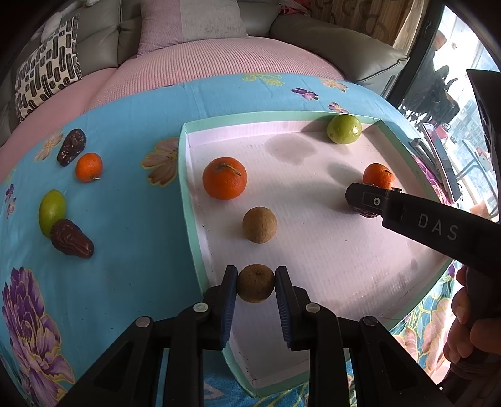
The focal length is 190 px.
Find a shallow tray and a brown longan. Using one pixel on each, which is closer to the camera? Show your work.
Shallow tray: at (187, 175), depth ≈ 15.2 cm
Brown longan: at (255, 283), depth ≈ 11.1 cm
Depths: 11.1 < 15.2
Closer to the camera: brown longan
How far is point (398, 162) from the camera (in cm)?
22.0
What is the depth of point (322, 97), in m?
0.281
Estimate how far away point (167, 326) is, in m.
0.069
